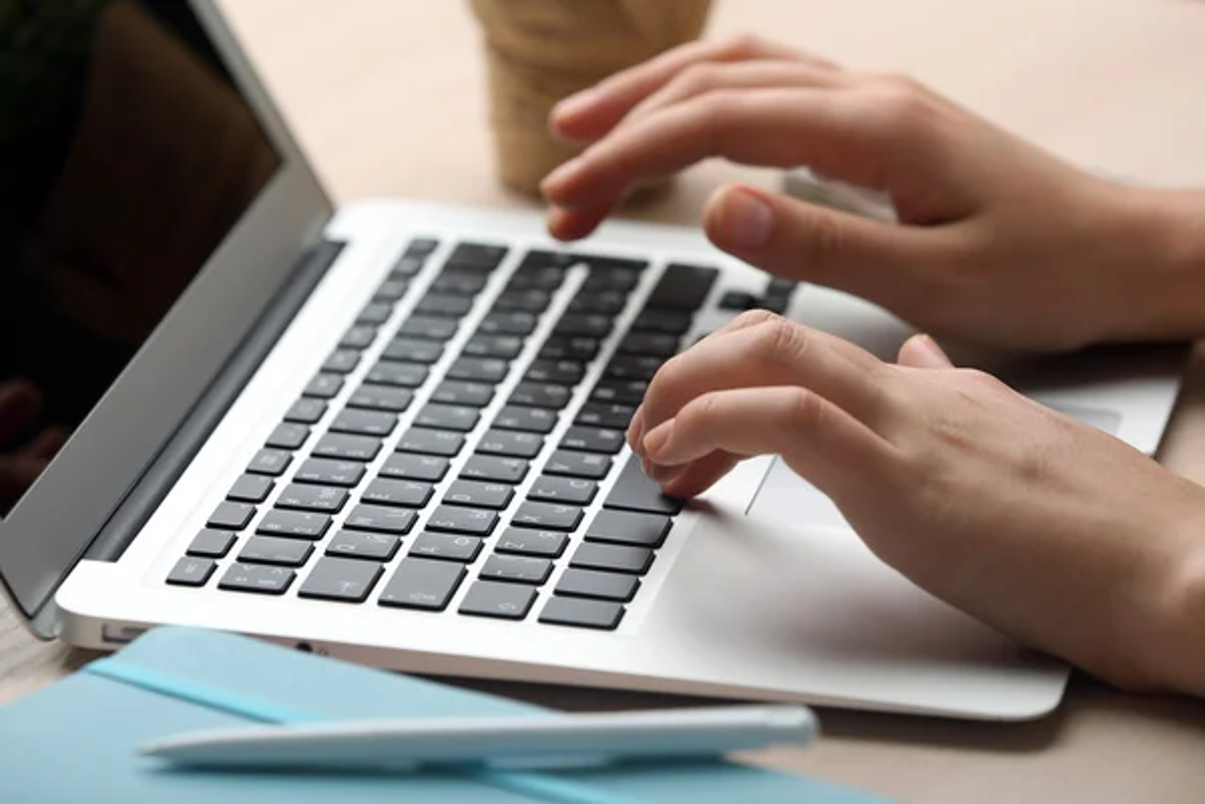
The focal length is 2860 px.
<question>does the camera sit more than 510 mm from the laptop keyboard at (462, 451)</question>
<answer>Yes.</answer>
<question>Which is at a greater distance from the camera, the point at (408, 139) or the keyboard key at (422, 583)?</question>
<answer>The point at (408, 139).</answer>
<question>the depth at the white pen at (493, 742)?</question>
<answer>606 mm.</answer>
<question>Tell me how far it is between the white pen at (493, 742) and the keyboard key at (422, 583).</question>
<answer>88 mm.</answer>
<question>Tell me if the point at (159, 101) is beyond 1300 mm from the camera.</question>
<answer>No.</answer>
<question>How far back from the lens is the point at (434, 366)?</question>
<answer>788 mm.</answer>
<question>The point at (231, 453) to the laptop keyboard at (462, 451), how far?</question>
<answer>61 mm.</answer>
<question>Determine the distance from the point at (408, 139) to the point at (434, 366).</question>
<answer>176 mm.</answer>
